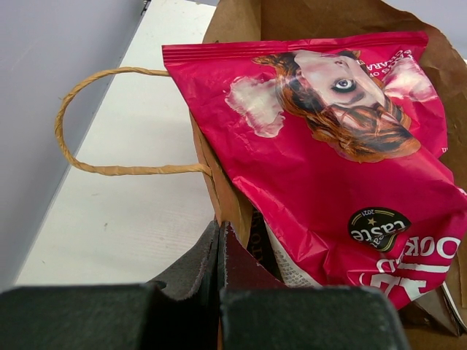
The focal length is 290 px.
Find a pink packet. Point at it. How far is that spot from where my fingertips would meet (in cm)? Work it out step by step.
Where the fingertips would meet: at (222, 224), depth ≈ 14.8 cm
Pink packet: at (328, 160), depth ≈ 15.8 cm
Ahead = object depth - fingertip depth = 15.8 - 14.8 = 1.0 cm
Right of the fingertips ≈ 5.9 cm
Down from the fingertips ≈ -3.4 cm
Straight-line distance = sqrt(ahead^2 + right^2 + down^2) = sqrt(1.0^2 + 5.9^2 + (-3.4)^2) = 6.9 cm
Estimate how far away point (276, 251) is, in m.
0.18
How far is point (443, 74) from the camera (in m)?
0.21
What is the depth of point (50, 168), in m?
0.42
